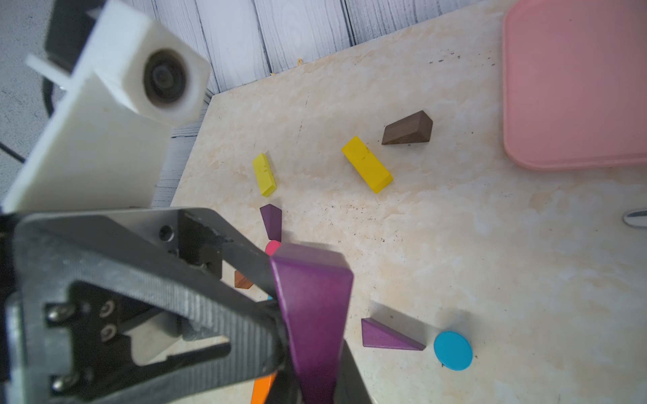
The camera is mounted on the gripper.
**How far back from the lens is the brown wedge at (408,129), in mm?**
294 millimetres.

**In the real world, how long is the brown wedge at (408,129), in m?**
0.061 metres.

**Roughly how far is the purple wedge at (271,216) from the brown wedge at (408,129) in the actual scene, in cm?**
23.1 centimetres.

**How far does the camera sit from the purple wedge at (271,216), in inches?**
14.3 inches.

